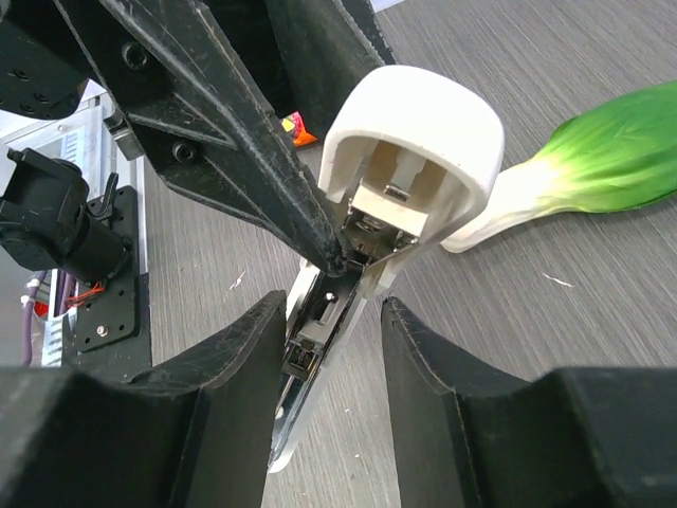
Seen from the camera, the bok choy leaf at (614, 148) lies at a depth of 309 mm.
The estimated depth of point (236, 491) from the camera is 82 mm.
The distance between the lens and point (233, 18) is 127 mm.
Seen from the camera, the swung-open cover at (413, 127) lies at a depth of 76 mm.
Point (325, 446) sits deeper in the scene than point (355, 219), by 221 mm.
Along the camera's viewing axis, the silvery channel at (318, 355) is 139 mm out.
